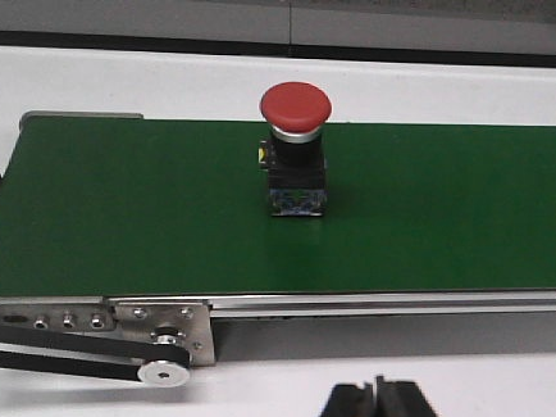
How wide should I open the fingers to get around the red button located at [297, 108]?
Approximately 0.037 m.
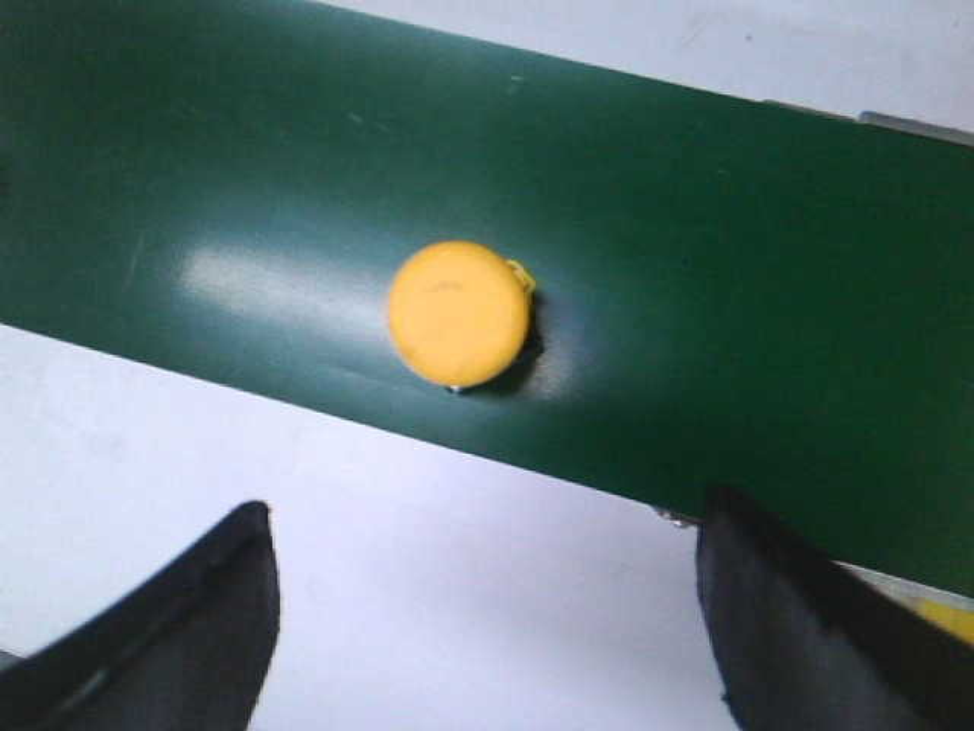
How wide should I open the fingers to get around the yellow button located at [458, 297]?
Approximately 0.039 m.
